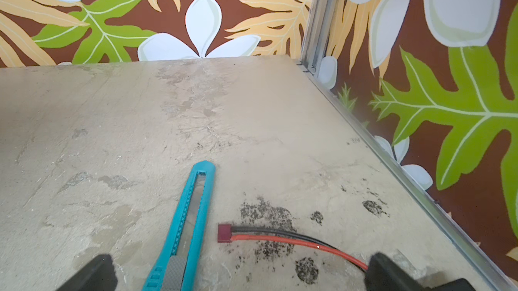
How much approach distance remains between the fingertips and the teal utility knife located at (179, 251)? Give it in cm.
Approximately 7.6cm.

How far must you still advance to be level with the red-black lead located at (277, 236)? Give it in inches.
Approximately 3.8in.

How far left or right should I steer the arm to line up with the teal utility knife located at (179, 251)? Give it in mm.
Left by 48mm.

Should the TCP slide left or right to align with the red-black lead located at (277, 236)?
Right.

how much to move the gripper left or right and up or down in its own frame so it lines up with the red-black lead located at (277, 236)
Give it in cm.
Right by 3.1cm, then down by 9.4cm.

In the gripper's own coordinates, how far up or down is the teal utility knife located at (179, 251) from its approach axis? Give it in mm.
Down by 87mm.

